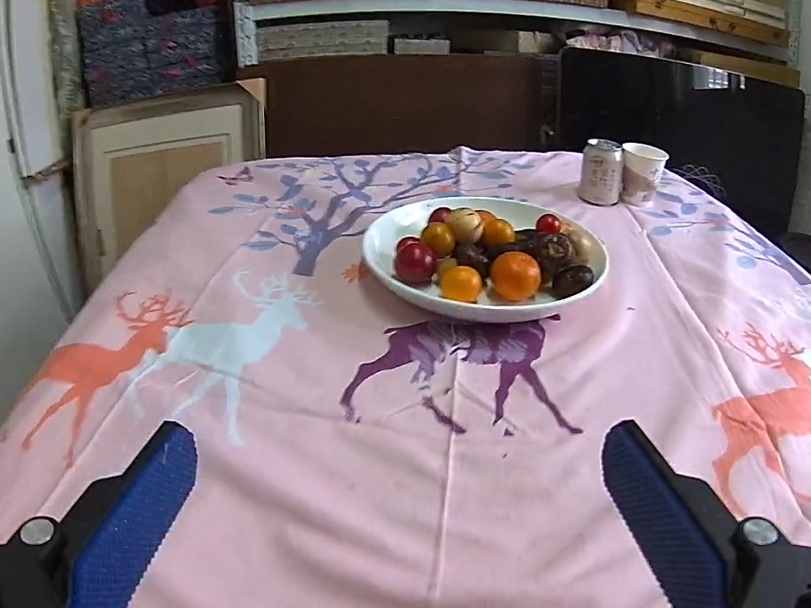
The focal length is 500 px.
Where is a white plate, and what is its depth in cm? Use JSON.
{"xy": [403, 220], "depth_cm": 57.5}
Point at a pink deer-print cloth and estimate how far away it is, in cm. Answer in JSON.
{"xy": [398, 593], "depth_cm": 22.4}
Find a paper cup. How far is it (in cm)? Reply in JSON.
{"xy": [641, 162], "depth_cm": 65.5}
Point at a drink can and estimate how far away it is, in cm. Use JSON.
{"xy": [600, 162], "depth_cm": 66.8}
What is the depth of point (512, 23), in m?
1.402
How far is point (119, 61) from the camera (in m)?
1.343
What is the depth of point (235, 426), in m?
0.333
